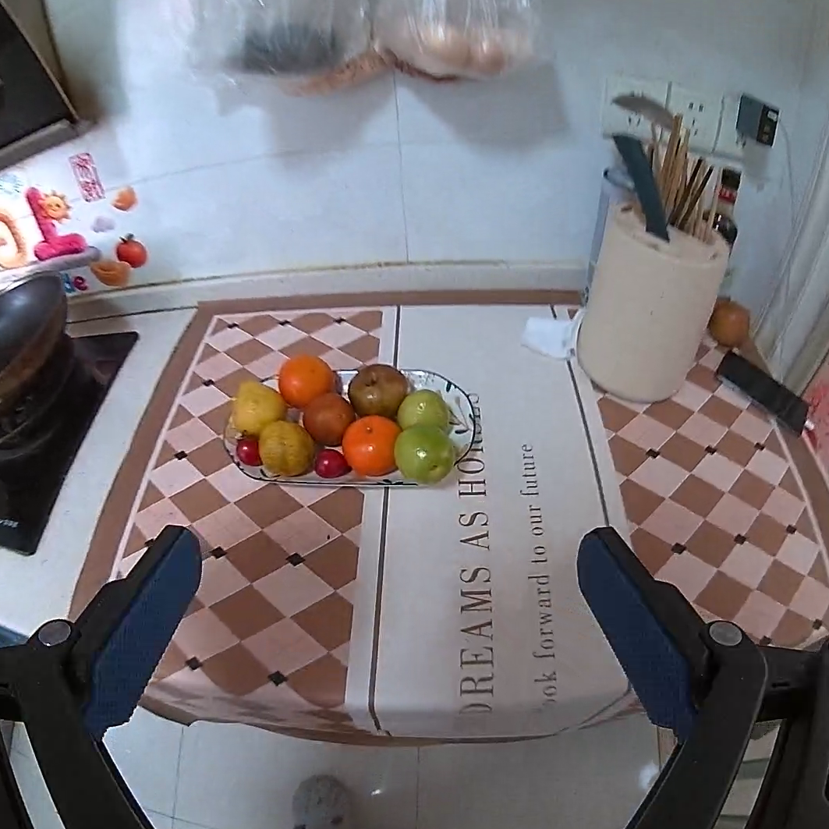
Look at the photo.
Operator: After a left-right flip of the image, is the white tissue to the right or left of the brown pear?
1) left
2) right
Robot: 1
Operator: As the camera sees it, on which side, left or right, is the white tissue free to be touched without a sideways swipe also catching the dark phone?
1) left
2) right
Robot: 1
Operator: To tow the dark phone over to the brown pear, which way should the robot drag it, right or left?
1) right
2) left
Robot: 2
